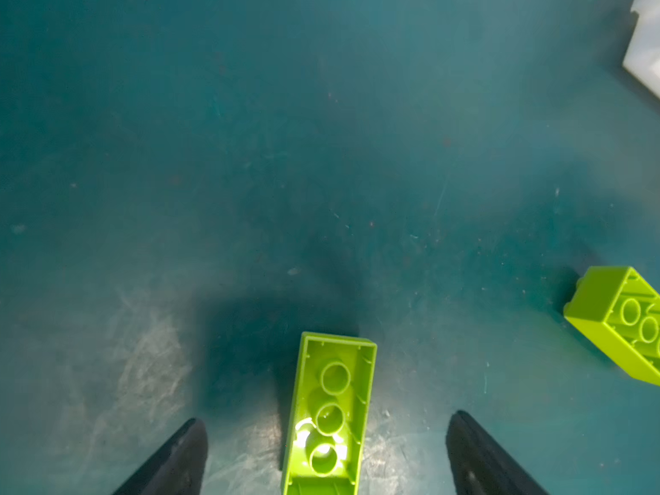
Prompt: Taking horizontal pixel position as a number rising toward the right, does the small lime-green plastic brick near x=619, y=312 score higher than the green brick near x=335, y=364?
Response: yes

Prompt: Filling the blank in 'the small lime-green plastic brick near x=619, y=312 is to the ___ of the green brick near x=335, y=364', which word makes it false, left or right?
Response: left

